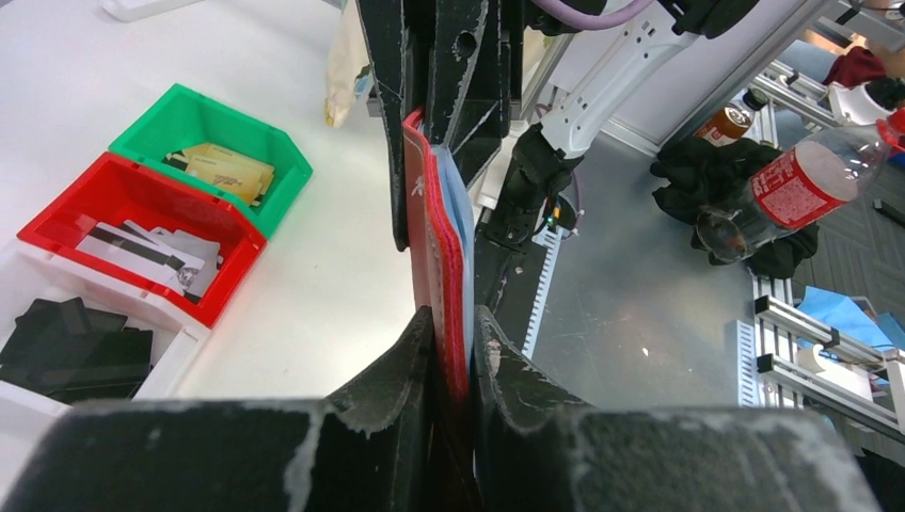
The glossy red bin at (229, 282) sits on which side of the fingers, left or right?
left
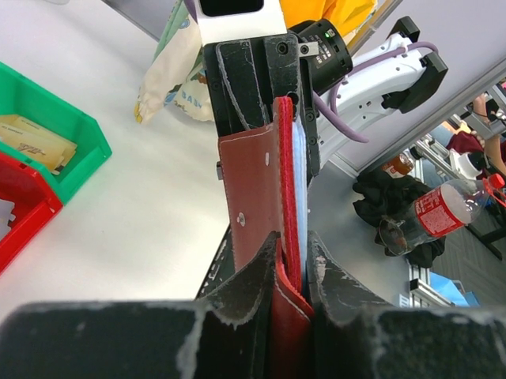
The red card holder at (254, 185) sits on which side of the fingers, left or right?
left
